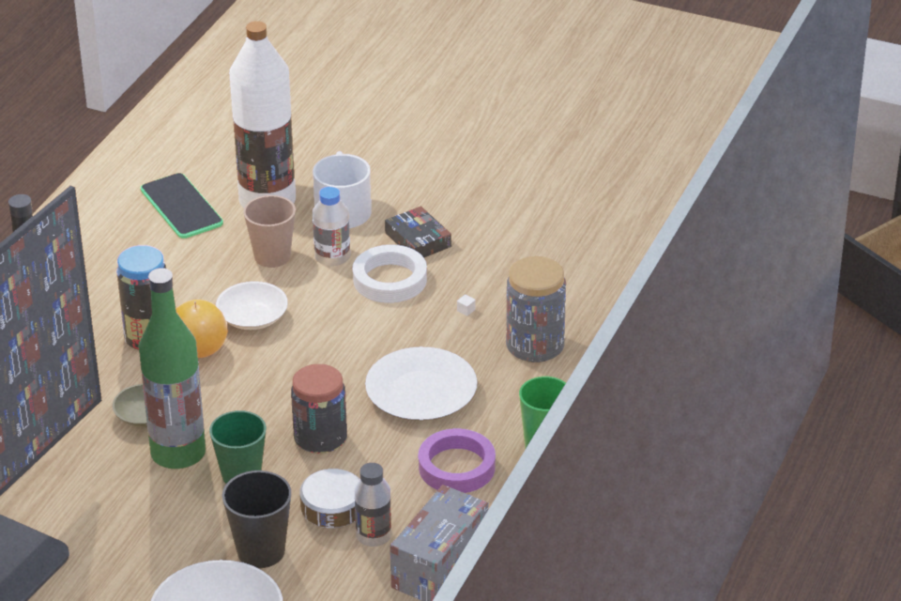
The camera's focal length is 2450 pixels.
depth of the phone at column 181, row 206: 3.8 m
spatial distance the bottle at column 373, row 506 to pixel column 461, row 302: 0.5 m
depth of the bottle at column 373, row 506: 3.1 m
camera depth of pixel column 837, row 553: 4.2 m
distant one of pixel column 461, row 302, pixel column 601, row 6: pixel column 601, row 6
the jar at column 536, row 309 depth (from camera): 3.4 m
